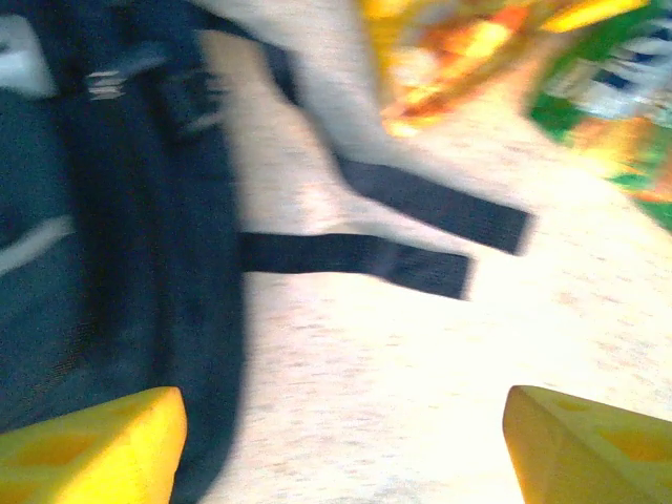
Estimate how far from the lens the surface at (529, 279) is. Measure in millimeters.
Roughly 228 mm.
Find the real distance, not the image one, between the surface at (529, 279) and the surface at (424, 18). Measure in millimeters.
Close to 155 mm.
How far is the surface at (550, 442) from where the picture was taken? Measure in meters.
Close to 0.075 m.
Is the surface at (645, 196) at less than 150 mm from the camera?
No
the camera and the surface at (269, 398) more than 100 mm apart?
Yes
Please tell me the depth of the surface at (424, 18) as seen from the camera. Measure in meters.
I'd say 0.223 m.
